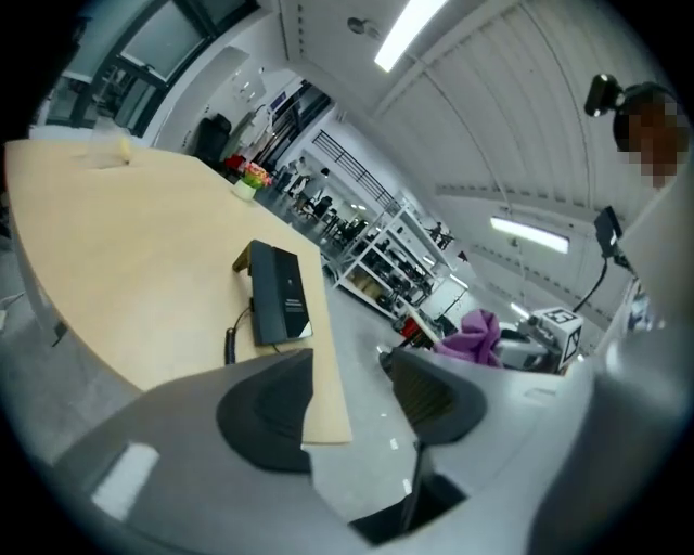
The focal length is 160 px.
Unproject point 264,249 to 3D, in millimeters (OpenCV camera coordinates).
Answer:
(-155, -42, 281)

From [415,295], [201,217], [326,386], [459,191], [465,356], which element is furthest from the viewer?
[415,295]

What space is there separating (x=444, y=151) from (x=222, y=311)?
2928 millimetres

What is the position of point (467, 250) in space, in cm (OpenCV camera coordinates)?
(290.5, -52.7, 346.7)

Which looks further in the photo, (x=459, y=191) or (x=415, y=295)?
(x=415, y=295)

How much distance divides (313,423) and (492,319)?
0.876ft

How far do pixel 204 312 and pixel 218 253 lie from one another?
174 mm

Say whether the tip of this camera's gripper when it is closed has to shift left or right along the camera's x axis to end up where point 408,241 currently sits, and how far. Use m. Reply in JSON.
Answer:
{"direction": "right", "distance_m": 1.043}

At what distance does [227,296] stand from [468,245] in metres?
4.473

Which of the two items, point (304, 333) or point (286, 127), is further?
point (286, 127)

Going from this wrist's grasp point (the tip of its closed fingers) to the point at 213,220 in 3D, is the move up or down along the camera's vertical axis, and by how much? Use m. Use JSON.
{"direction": "up", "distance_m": 0.200}

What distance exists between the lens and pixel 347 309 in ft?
8.073

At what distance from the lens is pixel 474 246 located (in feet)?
10.985

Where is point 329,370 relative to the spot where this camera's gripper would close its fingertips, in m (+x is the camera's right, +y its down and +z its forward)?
(-0.043, 0.125, 0.162)

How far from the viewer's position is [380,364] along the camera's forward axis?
1.777m

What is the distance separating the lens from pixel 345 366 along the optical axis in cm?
137.4

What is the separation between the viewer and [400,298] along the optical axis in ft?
10.014

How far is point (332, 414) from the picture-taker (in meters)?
0.196

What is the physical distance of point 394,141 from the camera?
2.328 m

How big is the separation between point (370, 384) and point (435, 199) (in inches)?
130.85

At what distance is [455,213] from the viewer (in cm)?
298.1

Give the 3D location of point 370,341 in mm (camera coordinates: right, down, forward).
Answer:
(292, 934, 2092)

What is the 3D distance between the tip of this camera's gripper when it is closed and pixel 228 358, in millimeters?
166

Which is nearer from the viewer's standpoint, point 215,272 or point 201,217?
point 215,272

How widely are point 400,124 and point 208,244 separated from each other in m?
3.013

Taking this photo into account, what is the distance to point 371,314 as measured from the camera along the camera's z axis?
2.982 m

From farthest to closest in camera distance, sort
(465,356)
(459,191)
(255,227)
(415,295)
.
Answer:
(415,295) → (459,191) → (255,227) → (465,356)
